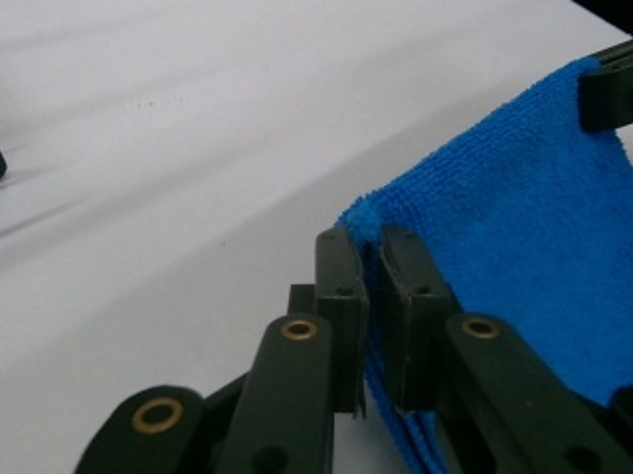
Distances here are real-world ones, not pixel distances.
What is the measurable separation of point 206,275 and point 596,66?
0.171 metres

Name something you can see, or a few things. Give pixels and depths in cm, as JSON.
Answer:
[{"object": "towel", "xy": [533, 228], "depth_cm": 15.6}]

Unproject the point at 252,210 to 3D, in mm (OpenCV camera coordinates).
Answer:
(-29, -12, 195)

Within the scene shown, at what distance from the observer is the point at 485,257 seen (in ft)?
0.451

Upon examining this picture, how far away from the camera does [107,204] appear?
0.595 feet

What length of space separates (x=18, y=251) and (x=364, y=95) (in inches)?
7.78

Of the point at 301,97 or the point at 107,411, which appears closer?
the point at 107,411

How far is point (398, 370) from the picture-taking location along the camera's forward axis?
0.078 m

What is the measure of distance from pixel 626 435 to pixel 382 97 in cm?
23.9

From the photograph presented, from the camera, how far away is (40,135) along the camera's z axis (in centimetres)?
19.5

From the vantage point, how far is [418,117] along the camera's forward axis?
0.261 m

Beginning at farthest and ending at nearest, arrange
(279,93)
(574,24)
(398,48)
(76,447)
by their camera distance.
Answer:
(574,24)
(398,48)
(279,93)
(76,447)

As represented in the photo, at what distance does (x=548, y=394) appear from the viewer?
56 mm

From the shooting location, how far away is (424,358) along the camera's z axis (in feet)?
0.250

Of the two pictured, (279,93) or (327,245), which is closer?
(327,245)

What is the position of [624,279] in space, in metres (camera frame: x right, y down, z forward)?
(0.125, 0.017, 0.172)

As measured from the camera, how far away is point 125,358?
0.147 metres

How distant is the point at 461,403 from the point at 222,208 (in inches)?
5.75
